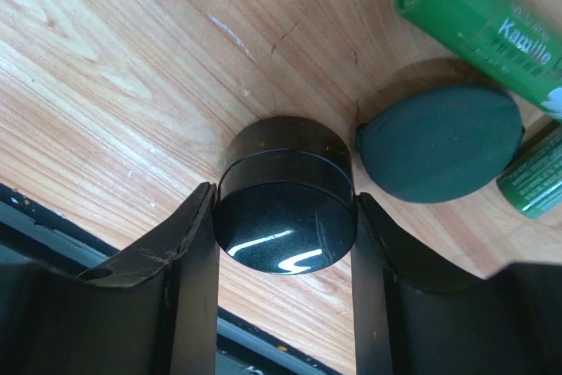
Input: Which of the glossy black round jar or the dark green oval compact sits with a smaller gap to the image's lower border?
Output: the glossy black round jar
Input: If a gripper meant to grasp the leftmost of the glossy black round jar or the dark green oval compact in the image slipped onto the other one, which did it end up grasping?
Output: the dark green oval compact
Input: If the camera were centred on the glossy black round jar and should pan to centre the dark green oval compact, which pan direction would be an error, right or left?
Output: left
